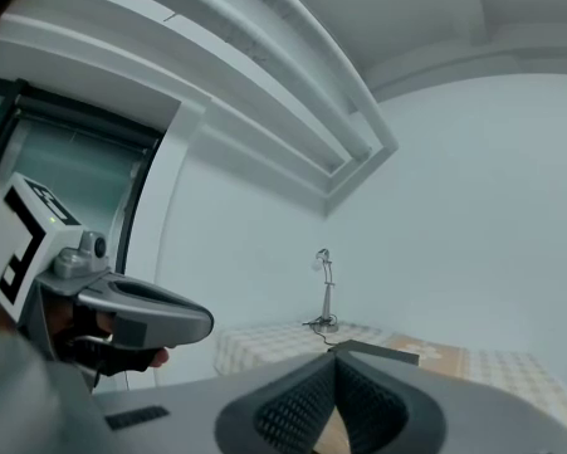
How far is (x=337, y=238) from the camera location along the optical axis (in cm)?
120.8

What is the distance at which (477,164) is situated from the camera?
25.00 inches

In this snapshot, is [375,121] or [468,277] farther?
[375,121]

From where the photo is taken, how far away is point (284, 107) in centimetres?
103.7

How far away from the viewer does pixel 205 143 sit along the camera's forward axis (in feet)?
2.906

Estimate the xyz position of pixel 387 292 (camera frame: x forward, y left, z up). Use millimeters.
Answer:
(838, -536, -336)

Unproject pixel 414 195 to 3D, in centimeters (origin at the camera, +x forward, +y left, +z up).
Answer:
(87.4, -69.7, 19.8)

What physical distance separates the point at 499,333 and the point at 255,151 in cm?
149.0

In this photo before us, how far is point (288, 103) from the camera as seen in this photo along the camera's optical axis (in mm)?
1118

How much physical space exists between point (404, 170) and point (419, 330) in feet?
2.963

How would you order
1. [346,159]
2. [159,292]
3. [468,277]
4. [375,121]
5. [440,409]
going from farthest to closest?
1. [346,159]
2. [375,121]
3. [468,277]
4. [159,292]
5. [440,409]

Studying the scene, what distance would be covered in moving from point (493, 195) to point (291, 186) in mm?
1113

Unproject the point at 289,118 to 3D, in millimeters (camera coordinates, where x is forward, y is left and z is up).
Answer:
(1101, -14, 649)

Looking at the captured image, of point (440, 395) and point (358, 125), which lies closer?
point (440, 395)

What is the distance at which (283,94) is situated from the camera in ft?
3.626

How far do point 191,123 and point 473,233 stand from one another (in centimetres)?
134.9

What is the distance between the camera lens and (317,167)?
1.363 meters

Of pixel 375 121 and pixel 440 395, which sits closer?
pixel 440 395

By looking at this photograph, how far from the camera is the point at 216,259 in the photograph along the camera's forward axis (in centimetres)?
85.4

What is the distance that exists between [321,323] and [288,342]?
258mm

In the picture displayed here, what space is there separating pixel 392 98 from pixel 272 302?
65.63 inches

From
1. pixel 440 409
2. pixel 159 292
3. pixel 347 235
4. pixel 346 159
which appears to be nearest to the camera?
pixel 440 409

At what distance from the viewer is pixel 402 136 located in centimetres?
102.8
